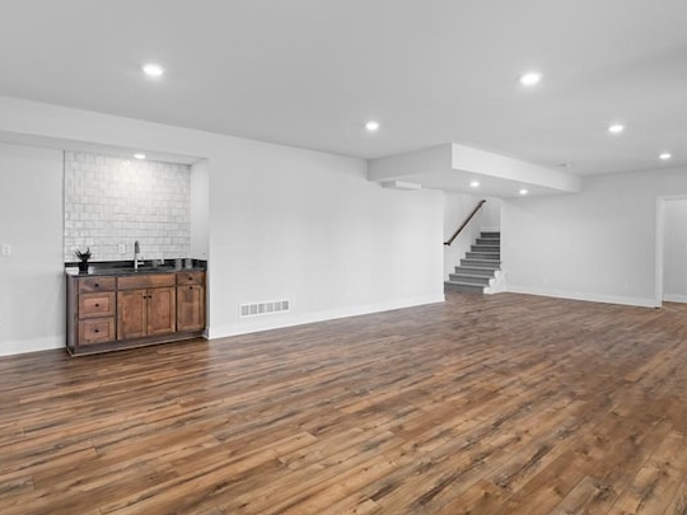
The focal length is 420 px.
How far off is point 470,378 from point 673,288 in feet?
24.6

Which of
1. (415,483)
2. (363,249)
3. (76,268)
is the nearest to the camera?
(415,483)

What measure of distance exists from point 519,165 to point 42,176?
676 centimetres

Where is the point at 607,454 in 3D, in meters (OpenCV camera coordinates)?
(1.59, 1.18, 2.57)

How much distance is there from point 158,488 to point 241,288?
144 inches

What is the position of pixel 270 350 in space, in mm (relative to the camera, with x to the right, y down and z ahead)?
(-840, 1063, 4929)

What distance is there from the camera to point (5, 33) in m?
2.73

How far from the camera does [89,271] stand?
198 inches

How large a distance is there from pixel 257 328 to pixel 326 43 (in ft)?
13.4

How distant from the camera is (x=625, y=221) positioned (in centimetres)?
828

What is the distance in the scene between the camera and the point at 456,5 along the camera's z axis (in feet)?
7.69

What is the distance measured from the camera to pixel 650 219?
26.0 feet

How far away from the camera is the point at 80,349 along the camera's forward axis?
4.72 m

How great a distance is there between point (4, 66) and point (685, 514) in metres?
5.19

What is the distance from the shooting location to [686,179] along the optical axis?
7509 millimetres

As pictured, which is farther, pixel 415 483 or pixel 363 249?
pixel 363 249

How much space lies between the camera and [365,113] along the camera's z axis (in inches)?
175

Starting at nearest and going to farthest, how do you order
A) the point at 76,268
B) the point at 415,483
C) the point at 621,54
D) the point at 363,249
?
the point at 415,483, the point at 621,54, the point at 76,268, the point at 363,249

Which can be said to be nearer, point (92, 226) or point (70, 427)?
point (70, 427)

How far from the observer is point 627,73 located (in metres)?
3.27

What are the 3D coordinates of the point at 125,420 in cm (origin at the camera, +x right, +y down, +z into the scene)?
(-155, 115, 308)

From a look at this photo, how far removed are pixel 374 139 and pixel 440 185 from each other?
2.44 m

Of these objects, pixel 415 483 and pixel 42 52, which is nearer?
pixel 415 483
